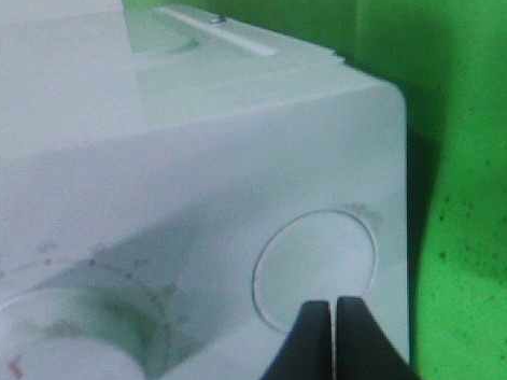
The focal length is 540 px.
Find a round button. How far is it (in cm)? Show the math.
Pixel: (313, 251)
Endpoints: (253, 293), (372, 236)
Size in pixels = √((372 - 253)² + (293 - 236)²) = 132 px
Actual size ≈ 3.5 cm
Depth = focal length × actual size / size in pixels = 540 × 3.5 / 132 = 14.3 cm
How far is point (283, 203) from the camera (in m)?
0.131
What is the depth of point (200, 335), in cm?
13.6
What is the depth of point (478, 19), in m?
0.126
